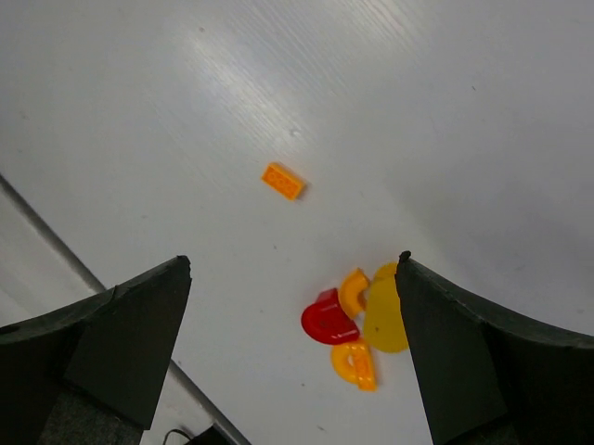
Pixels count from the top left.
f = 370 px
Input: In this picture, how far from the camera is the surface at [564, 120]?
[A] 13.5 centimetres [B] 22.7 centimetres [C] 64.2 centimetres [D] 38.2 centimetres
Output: [B]
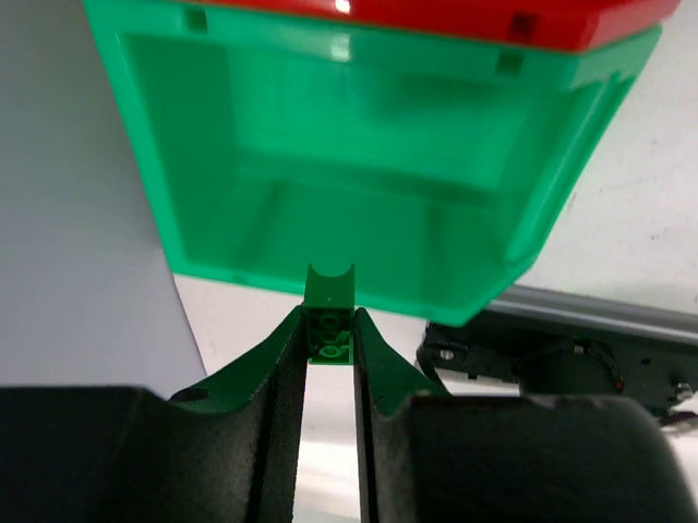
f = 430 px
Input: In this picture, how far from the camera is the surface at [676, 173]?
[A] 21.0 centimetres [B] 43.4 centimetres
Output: [A]
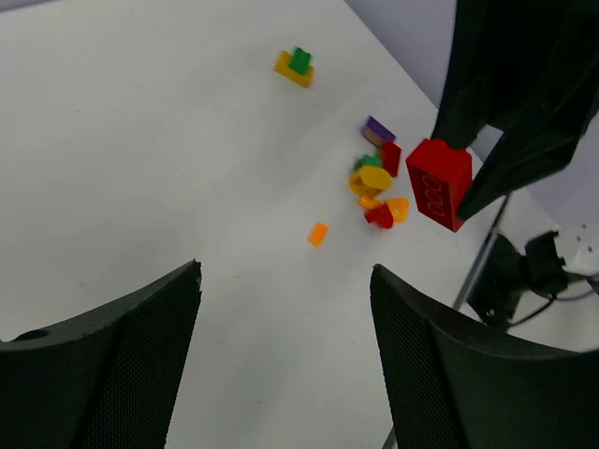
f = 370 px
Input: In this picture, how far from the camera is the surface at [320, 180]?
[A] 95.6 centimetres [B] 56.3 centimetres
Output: [B]
